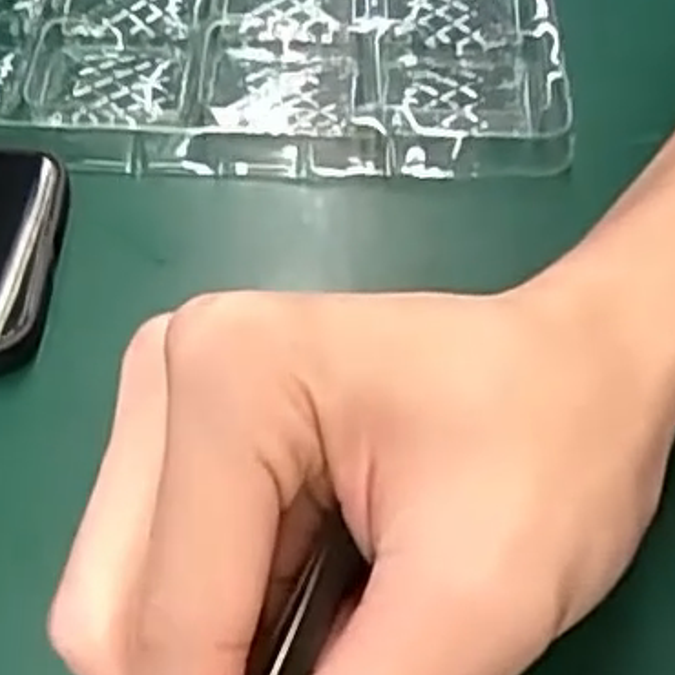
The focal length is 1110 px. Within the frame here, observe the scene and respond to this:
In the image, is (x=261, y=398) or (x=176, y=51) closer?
(x=261, y=398)

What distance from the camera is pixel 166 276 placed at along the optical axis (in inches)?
11.97

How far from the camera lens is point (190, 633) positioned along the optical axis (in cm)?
17.1

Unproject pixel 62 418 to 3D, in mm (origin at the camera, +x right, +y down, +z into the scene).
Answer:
(-70, 21, 278)

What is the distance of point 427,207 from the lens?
327 mm

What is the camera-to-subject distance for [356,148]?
33.1 cm

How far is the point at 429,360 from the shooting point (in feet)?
0.620

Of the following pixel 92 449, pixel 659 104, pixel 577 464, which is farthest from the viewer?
pixel 659 104

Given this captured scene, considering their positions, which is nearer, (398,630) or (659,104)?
(398,630)

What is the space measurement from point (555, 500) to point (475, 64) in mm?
214

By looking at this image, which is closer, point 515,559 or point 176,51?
point 515,559

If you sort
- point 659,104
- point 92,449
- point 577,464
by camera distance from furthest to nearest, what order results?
point 659,104, point 92,449, point 577,464

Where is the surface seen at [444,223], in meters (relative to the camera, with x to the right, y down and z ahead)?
(0.030, -0.033, 0.326)

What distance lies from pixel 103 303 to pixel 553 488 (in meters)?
0.148

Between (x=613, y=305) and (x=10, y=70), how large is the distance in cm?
22.3

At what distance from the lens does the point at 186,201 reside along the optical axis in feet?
1.067

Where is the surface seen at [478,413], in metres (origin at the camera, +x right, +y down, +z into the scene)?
(0.023, 0.012, 0.189)

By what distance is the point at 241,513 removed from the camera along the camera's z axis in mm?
176

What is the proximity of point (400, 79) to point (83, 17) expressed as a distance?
111mm

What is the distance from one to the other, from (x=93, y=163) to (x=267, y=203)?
5.4 cm

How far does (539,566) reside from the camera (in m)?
0.179

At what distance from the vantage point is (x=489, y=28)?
0.380 meters

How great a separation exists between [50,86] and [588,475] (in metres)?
0.232
